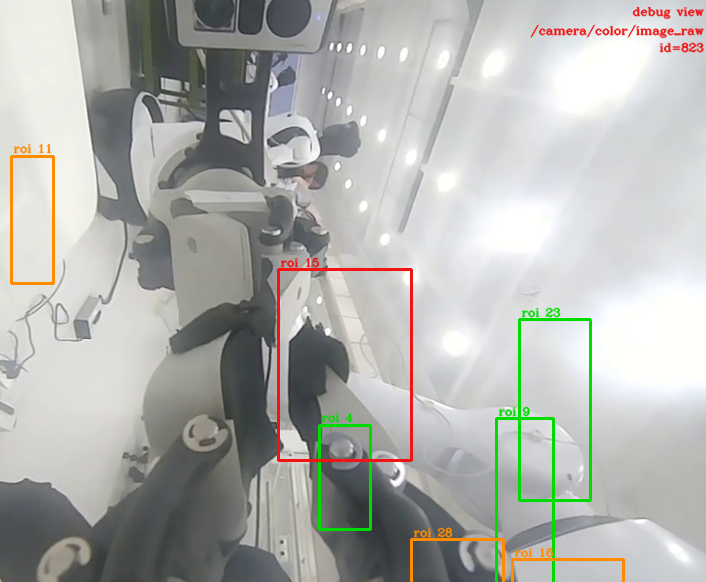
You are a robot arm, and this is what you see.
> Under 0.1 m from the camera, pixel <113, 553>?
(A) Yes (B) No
(A) Yes
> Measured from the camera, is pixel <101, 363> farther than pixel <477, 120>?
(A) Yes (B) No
(B) No
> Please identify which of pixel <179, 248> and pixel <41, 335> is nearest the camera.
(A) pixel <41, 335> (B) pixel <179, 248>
(B) pixel <179, 248>
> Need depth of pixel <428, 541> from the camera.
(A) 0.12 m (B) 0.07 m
(B) 0.07 m
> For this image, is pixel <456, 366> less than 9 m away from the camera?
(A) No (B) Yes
(B) Yes
